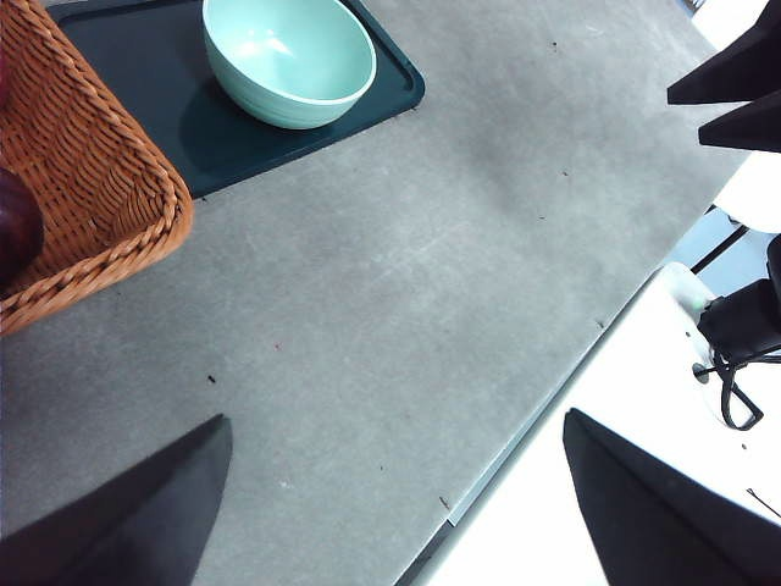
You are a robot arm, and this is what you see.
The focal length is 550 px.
**Would the jaws have to travel up or down in the wrist-cam image to be aimed directly at the bowl at (289, 59)?**
up

**Should the TCP slide left or right to align with the bowl at (289, 59)?**
left

**How far is it, along the gripper's heading, from the fingertips to the bowl at (289, 59) (mm)?**
about 370 millimetres

